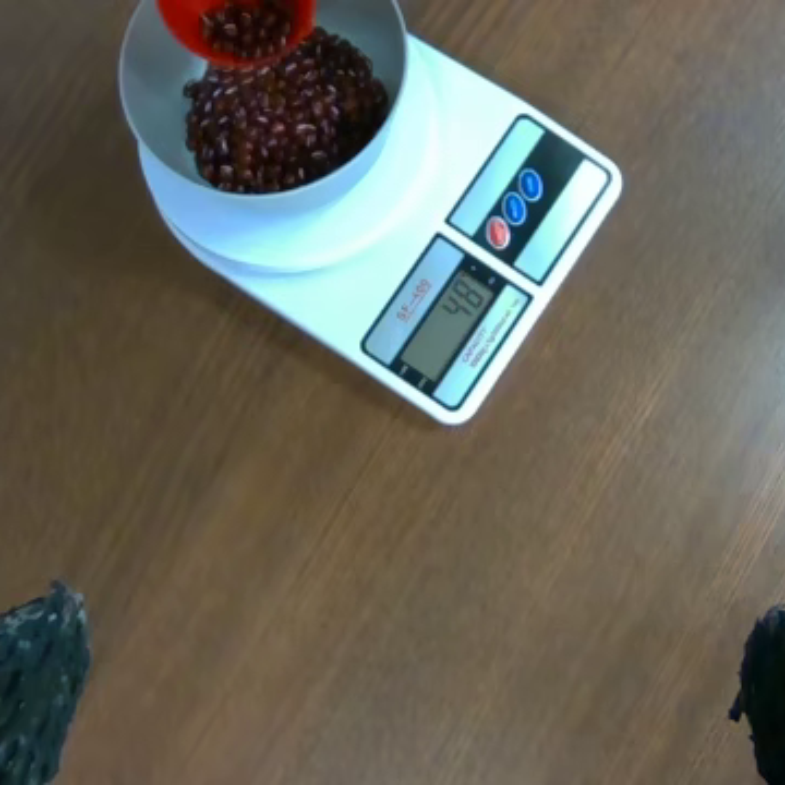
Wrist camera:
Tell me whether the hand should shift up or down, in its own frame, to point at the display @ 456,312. It's down in the gripper's frame.
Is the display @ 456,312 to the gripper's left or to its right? I'd say right.
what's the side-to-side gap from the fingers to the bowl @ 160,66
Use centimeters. It's 11.8 cm left.
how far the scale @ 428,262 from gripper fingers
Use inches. The scale @ 428,262 is 10.3 in away.
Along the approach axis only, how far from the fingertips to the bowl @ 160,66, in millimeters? Something like 272 mm.
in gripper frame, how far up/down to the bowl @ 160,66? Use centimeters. Shift 6.5 cm up.
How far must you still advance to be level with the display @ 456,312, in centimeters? 24.9 cm ahead.
